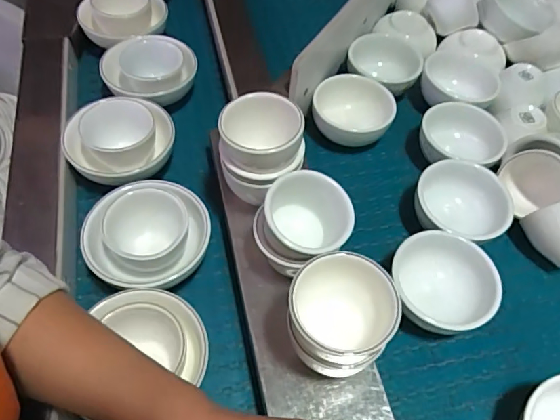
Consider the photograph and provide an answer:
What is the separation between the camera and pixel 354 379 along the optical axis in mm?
389

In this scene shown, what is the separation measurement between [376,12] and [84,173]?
471mm

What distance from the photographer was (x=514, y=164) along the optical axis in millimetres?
551

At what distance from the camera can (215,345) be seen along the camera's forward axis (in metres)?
0.444

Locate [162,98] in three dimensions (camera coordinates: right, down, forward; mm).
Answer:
(-140, -132, 558)

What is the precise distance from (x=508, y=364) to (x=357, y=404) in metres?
0.172

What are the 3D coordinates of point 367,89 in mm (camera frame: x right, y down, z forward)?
(111, -154, 599)

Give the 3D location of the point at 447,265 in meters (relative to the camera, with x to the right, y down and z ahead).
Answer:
(0.164, 0.054, 0.461)

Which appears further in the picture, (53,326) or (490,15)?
(490,15)

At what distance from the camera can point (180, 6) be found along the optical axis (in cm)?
74.6

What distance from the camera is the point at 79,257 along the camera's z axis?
1.580 feet

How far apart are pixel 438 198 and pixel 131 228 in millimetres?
334

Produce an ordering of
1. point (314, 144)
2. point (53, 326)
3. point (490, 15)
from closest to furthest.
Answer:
point (53, 326)
point (314, 144)
point (490, 15)

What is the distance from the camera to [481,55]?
2.151 feet

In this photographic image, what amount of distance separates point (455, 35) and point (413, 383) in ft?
1.646

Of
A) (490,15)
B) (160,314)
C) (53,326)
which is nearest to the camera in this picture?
(53,326)

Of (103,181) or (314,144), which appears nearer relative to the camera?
(103,181)

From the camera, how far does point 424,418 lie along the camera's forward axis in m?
0.417

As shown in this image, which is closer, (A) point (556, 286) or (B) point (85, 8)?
(A) point (556, 286)

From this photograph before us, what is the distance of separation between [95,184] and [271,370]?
11.05 inches

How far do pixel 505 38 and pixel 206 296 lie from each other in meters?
0.550

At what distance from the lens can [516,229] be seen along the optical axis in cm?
51.9

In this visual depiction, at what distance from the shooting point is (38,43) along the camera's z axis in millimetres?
610
